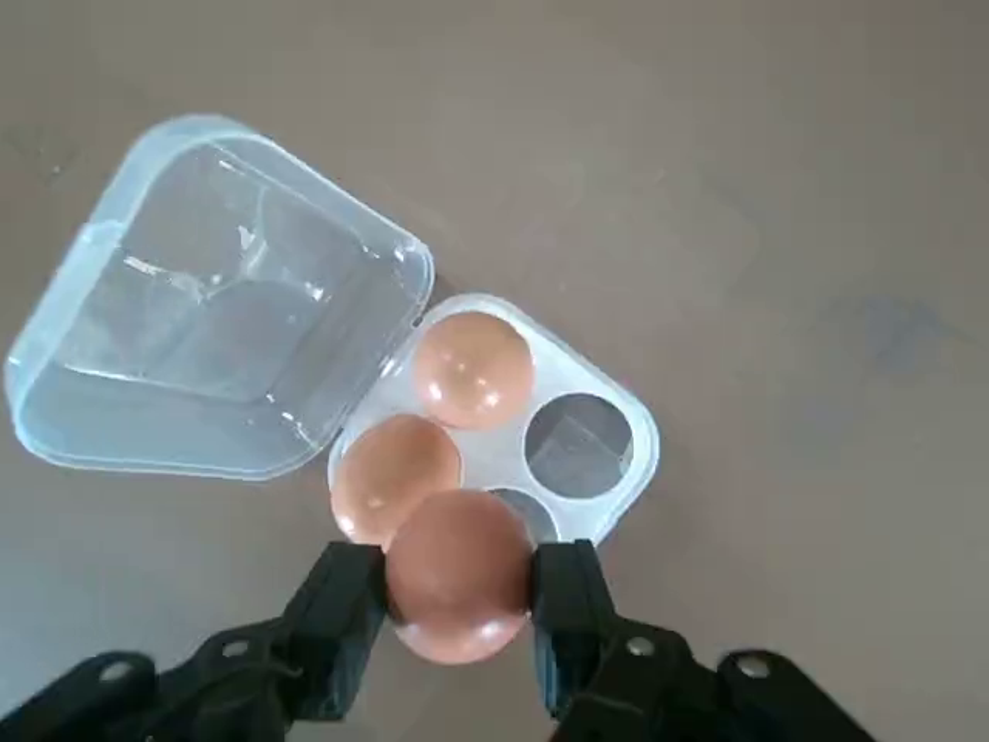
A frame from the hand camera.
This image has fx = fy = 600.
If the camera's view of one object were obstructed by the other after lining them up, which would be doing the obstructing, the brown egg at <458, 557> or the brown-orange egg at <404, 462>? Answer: the brown egg
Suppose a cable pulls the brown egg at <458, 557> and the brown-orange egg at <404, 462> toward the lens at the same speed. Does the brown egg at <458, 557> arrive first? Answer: yes
